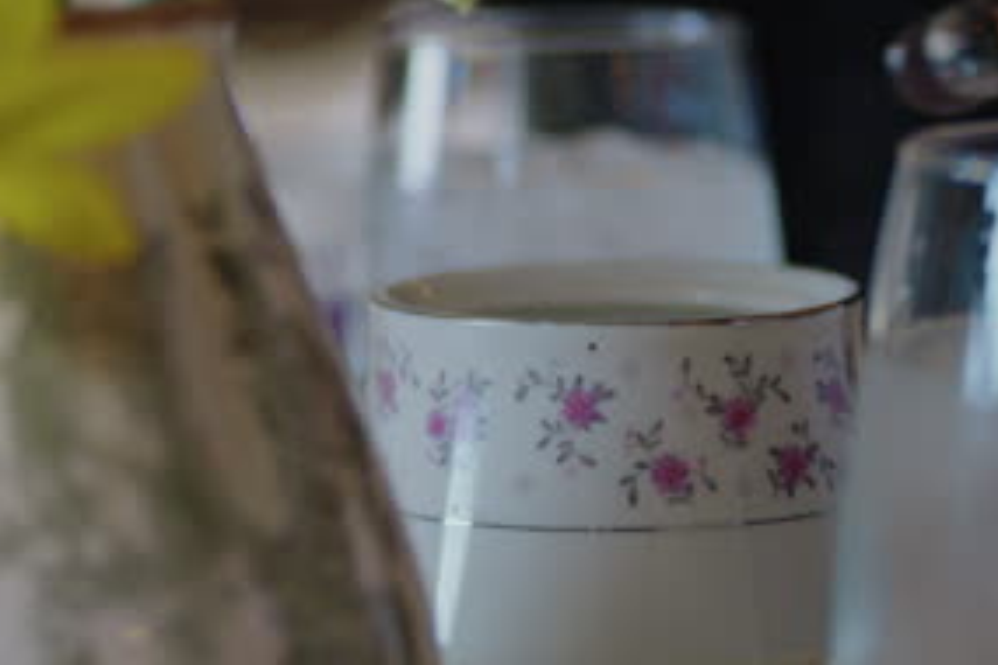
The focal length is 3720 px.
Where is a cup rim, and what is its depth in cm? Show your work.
Location: (618, 271)
Edges: (369, 299), (863, 292)
Size in the image = √((863 − 369)² + (299 − 292)²) = 494 px
Physical size ≈ 7.9 cm
Distance = focal length × physical size ÷ size in the image = 3720 × 7.9 ÷ 494 = 59.5 cm
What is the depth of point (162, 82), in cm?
43.8
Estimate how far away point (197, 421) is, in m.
0.466
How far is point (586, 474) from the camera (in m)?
0.552
